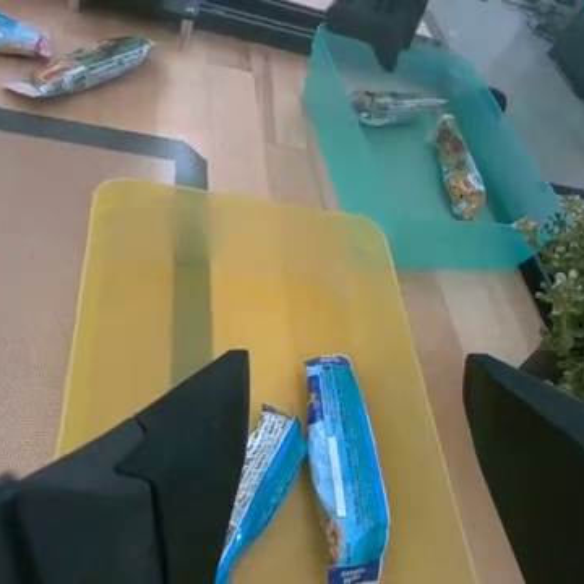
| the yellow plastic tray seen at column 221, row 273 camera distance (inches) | 14.8 |
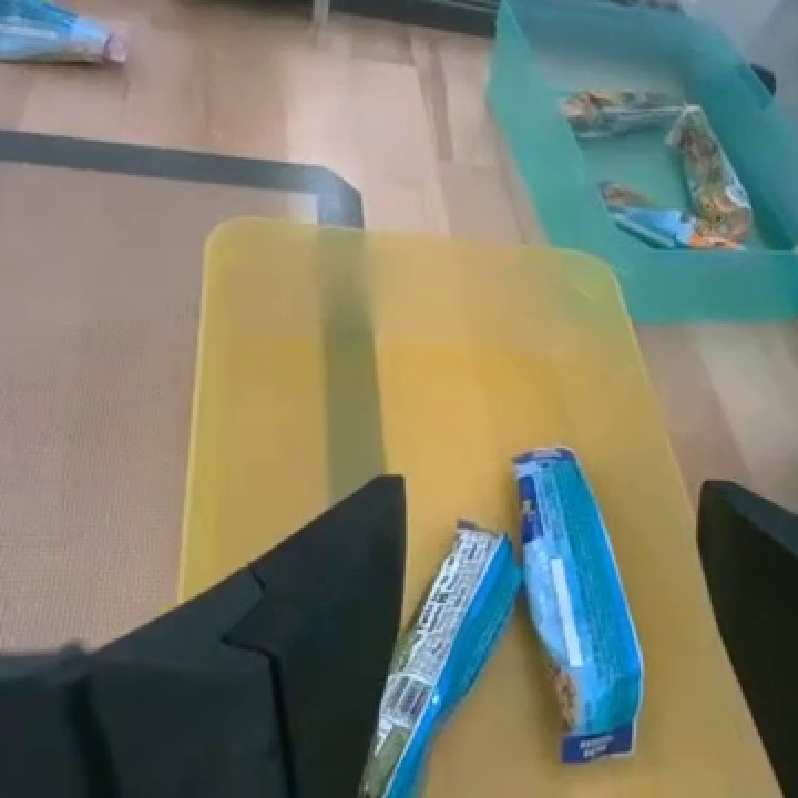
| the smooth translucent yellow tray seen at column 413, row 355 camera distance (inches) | 14.7 |
